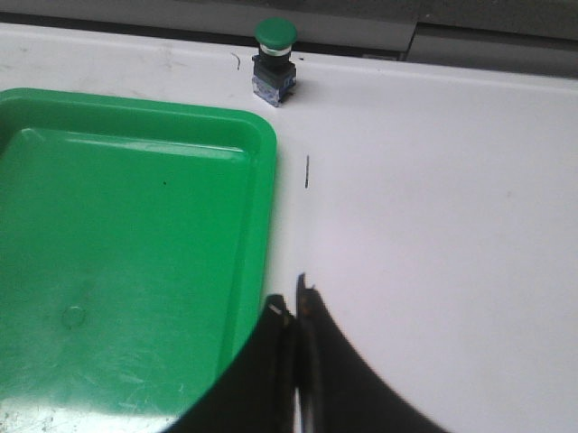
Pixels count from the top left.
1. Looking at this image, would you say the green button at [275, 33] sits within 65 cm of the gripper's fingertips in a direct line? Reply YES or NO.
YES
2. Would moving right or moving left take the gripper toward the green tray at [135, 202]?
left
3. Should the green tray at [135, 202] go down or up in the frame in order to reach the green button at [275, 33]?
up
